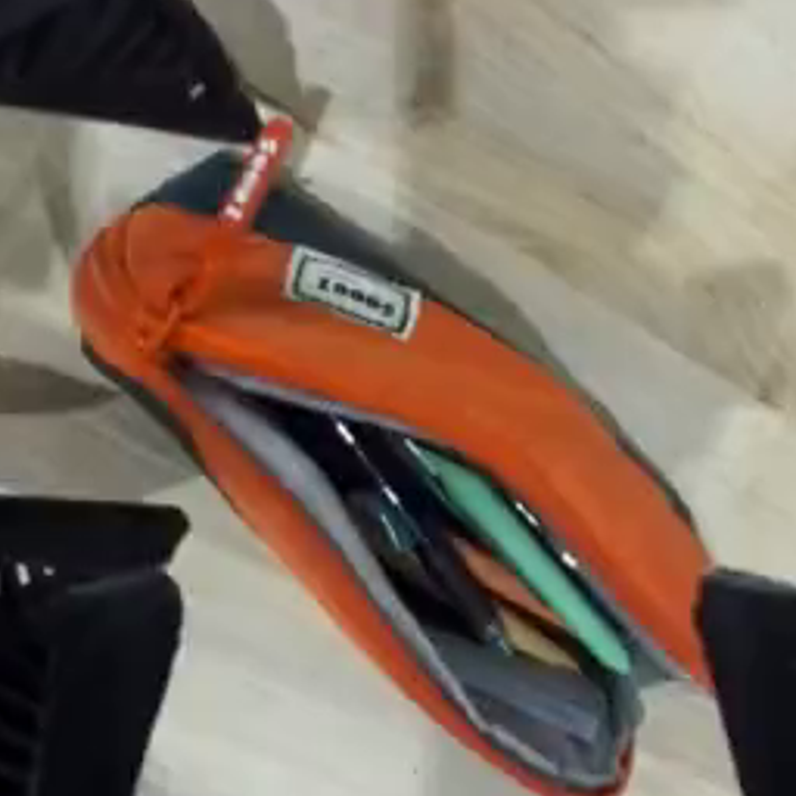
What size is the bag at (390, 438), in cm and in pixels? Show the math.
Physical span ≈ 21.8 cm
Edge pixels: (151, 199), (639, 687)
Span in pixels = sqrt((639 - 151)^2 + (687 - 199)^2) = 690 px
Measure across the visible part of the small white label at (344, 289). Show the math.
Physical span ≈ 3.6 cm
Edge pixels: (291, 270), (414, 314)
Span in pixels = sqrt((414 - 291)^2 + (314 - 270)^2) = 131 px
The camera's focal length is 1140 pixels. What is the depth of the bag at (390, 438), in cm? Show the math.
Depth = focal length * physical span / span in pixels = 1140 * 21.8 / 690 = 36.0 cm
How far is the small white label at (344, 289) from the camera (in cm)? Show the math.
Depth = focal length * physical span / span in pixels = 1140 * 3.6 / 131 = 31.3 cm
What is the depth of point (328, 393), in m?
0.287
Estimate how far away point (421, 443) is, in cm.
32.5
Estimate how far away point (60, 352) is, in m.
0.355
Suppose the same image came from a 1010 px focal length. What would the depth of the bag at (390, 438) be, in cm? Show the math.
Depth = focal length * physical span / span in pixels = 1010 * 21.8 / 690 = 31.9 cm
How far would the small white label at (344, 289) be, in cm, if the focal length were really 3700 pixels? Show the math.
Depth = focal length * physical span / span in pixels = 3700 * 3.6 / 131 = 101.7 cm
